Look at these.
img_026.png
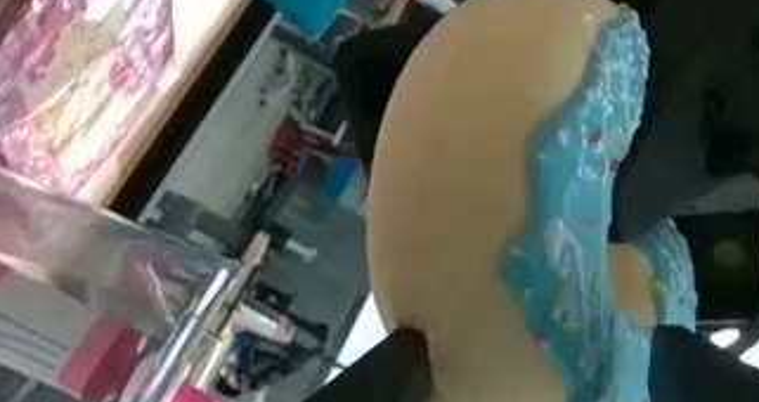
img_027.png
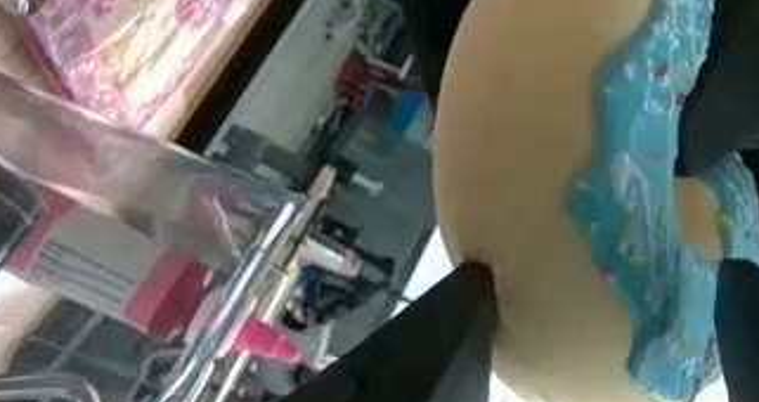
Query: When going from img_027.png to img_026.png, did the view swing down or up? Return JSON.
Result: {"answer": "up"}
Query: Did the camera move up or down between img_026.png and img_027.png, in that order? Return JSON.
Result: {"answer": "down"}
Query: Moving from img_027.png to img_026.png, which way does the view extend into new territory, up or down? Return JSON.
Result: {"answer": "up"}
